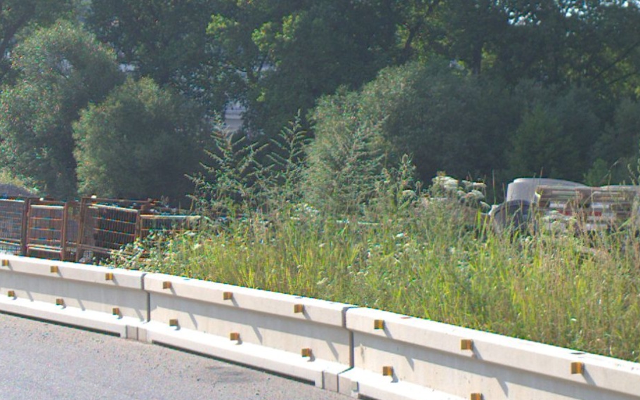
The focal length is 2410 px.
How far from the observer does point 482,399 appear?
1261cm

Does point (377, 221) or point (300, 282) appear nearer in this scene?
point (300, 282)

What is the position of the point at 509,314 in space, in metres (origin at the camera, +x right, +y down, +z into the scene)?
(1.04, 0.63, 13.36)

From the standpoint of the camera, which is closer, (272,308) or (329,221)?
(272,308)

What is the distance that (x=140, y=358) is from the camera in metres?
16.6

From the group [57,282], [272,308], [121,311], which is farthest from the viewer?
[57,282]

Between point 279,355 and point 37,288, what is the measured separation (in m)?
5.88

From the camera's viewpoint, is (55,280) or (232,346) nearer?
(232,346)

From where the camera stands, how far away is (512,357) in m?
12.1

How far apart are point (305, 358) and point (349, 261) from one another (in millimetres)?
1501

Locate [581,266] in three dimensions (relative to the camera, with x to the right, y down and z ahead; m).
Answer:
(1.38, 0.35, 12.83)

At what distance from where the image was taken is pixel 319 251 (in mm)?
17424

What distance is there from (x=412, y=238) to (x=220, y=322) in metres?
1.57

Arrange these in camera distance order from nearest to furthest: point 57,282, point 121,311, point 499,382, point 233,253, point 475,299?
point 499,382 → point 475,299 → point 233,253 → point 121,311 → point 57,282

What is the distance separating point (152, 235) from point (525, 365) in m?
9.32

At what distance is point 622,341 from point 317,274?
18.3ft

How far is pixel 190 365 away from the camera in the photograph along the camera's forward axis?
16.0 metres

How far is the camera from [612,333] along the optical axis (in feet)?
39.5

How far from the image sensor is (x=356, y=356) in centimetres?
1446

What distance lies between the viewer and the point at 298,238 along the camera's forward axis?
1756 cm

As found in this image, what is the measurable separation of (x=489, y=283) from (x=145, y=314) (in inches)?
200

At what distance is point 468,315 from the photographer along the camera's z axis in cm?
1372

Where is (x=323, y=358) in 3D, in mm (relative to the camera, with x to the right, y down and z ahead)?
(19, 961, 14742)
